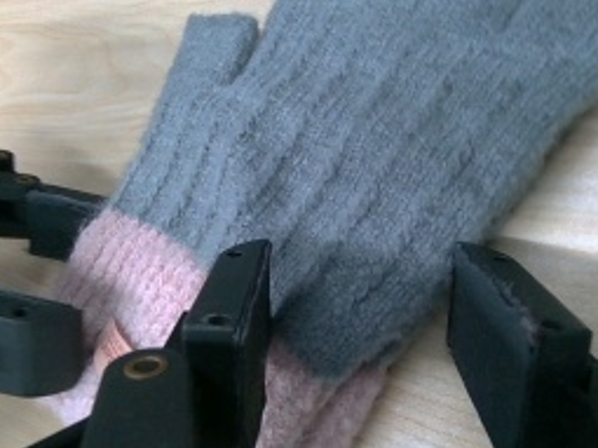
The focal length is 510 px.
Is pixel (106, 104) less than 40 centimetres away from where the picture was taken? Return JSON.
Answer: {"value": true}
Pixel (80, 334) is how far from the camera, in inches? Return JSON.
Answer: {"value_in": 4.4}
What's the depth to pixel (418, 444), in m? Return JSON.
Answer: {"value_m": 0.109}
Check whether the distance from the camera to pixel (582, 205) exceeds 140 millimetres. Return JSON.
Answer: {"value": false}
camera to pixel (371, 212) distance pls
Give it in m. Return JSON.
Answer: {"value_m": 0.111}
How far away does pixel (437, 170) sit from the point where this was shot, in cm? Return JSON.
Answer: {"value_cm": 10.2}
